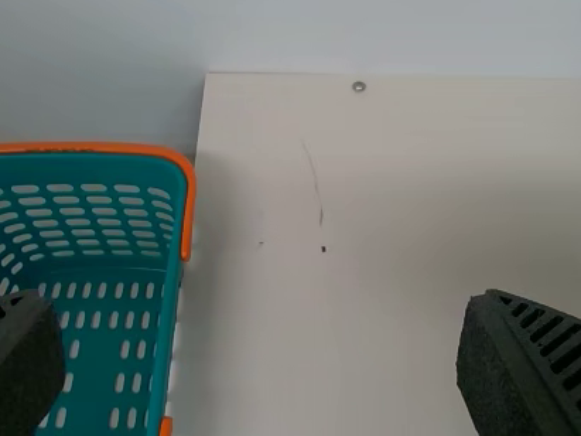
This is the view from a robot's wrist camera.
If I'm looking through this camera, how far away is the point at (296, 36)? 23.1in
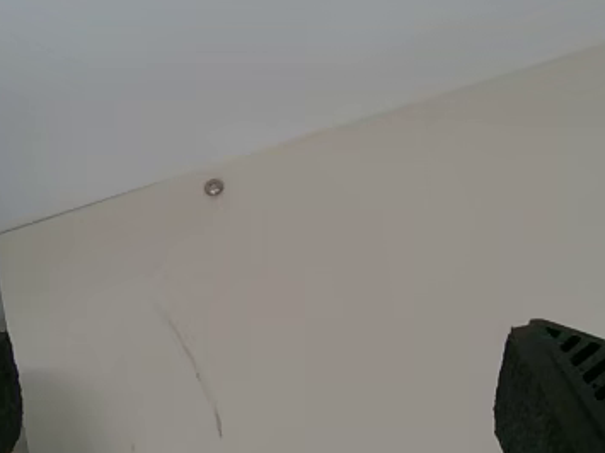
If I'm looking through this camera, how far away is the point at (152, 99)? 16.9in
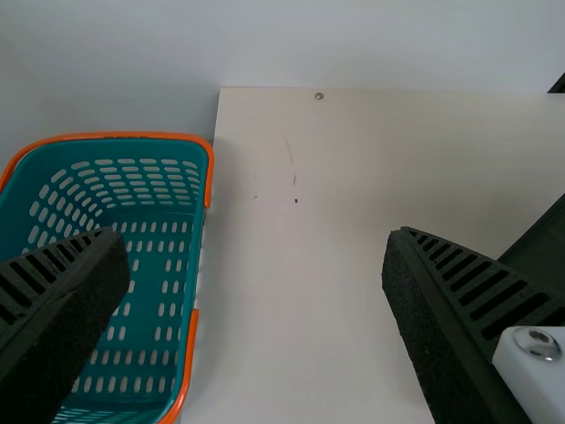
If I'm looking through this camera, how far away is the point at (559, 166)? 21.2in
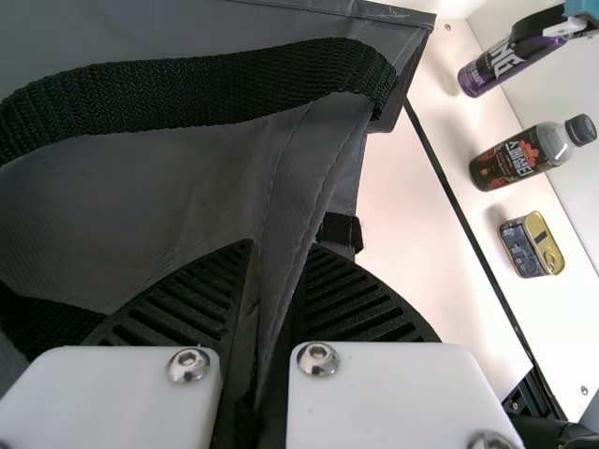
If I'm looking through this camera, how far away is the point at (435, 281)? 19.0in
